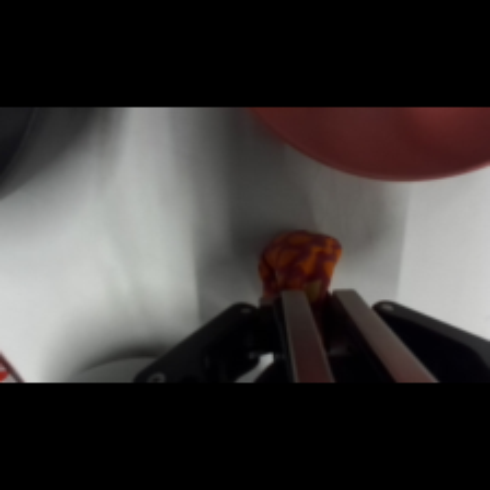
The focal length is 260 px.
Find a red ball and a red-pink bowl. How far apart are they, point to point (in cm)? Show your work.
Red ball: pixel (298, 263), depth ≈ 13.1 cm
Red-pink bowl: pixel (383, 136), depth ≈ 13.3 cm
Difference in the image plane ≈ 7.7 cm
Depth difference = 13.3 - 13.1 = 0.2 cm
Distance = √(difference in the image plane² + depth difference²) = √(7.7² + 0.2²) = 7.7 cm
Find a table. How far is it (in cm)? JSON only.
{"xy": [165, 252], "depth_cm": 16.9}
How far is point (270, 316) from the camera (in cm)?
11.1
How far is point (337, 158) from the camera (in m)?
0.104
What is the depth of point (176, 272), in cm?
17.3
